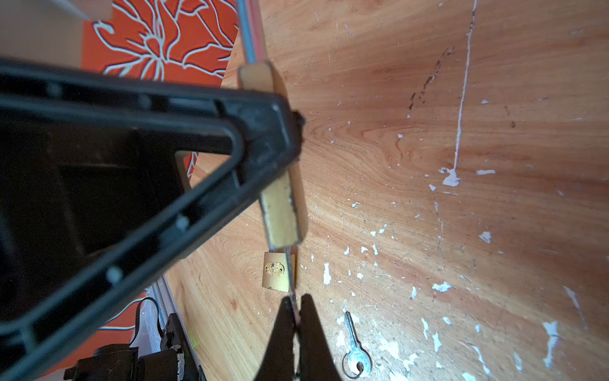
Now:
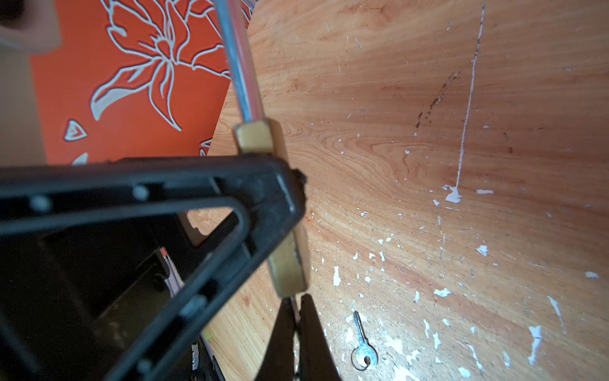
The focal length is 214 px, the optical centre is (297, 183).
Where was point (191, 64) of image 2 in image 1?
[182, 62]
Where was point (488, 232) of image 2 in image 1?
[492, 217]
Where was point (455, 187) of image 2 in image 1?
[452, 169]
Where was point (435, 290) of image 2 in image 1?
[433, 285]
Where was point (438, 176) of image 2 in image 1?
[434, 159]
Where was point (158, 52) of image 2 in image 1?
[147, 50]
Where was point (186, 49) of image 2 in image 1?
[176, 47]
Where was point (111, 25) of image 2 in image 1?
[98, 22]
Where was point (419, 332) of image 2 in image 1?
[417, 333]
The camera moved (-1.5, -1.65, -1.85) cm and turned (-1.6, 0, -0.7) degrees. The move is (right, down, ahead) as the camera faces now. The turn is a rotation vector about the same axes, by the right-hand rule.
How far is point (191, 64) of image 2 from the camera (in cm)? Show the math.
In image 1: (182, 62)
Lens distortion: small, but non-square pixels can throw off triangulation
Estimated depth ≈ 56.6 cm
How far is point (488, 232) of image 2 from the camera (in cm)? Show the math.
In image 1: (492, 217)
Lens distortion: small
With the camera's turn undone = (492, 217) rotated by (1.6, 0, 0.7) degrees = (491, 213)
Shift in y = 213 - 232 = -19 px
Pixels from centre = 213 - 183 = 30 px
Depth = (focal length · move down - pixels from centre · move ahead) / shift = (214 · (-1.65) - 30 · (-1.85)) / (-19) = (-353.1 - (-55.5)) / (-19) = -297.6 / (-19) = 15.7 cm
